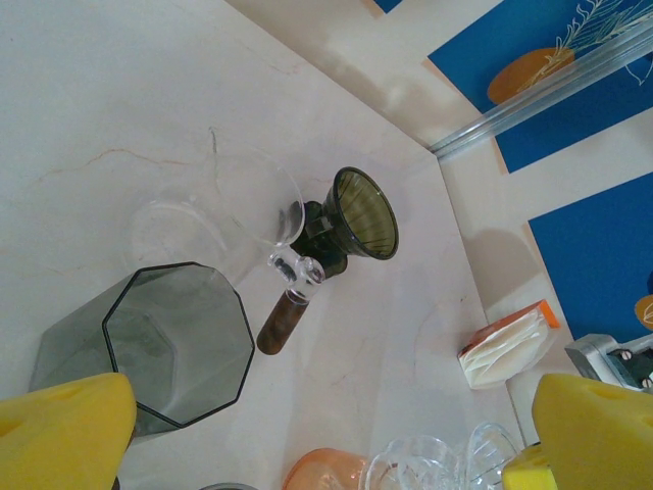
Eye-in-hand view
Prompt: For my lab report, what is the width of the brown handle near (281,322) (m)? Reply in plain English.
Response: Side to side, the width of the brown handle near (281,322) is about 0.021 m.

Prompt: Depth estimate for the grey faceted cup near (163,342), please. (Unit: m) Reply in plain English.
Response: The estimated depth of the grey faceted cup near (163,342) from the camera is 0.290 m.

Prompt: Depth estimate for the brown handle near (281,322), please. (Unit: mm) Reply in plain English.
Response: Relative to the camera, the brown handle near (281,322) sits at a depth of 294 mm.

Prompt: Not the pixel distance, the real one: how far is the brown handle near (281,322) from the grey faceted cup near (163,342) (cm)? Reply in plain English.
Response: The direct distance between the brown handle near (281,322) and the grey faceted cup near (163,342) works out to 8.6 cm.

